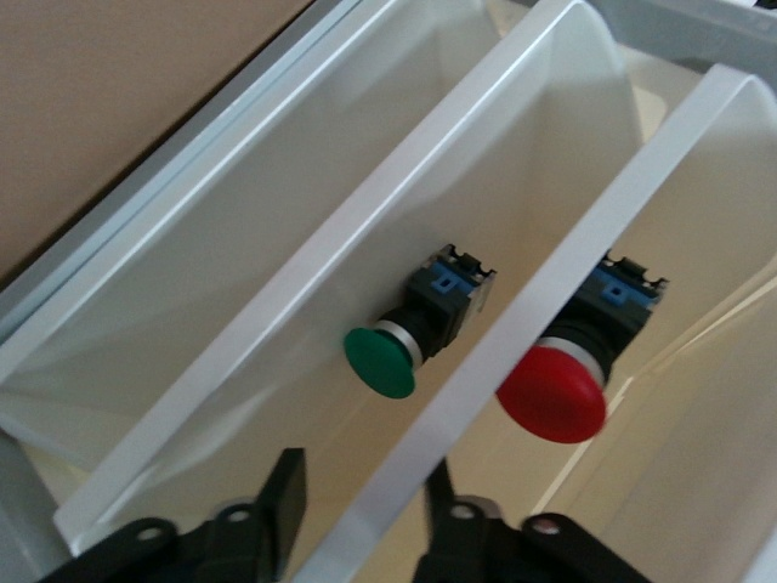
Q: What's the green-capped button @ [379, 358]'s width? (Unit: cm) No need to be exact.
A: It measures about 4 cm.
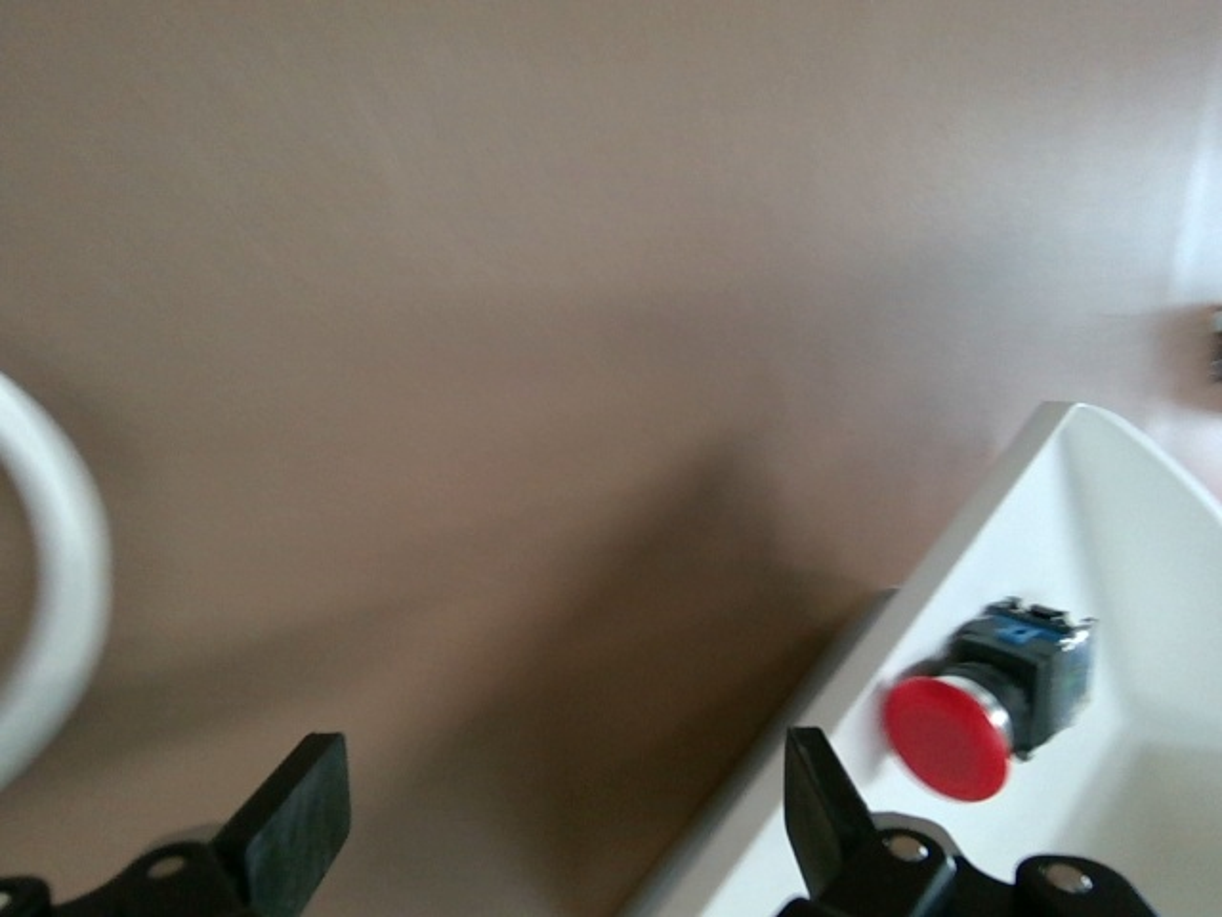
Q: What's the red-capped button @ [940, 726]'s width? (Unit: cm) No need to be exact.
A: It measures about 4 cm.
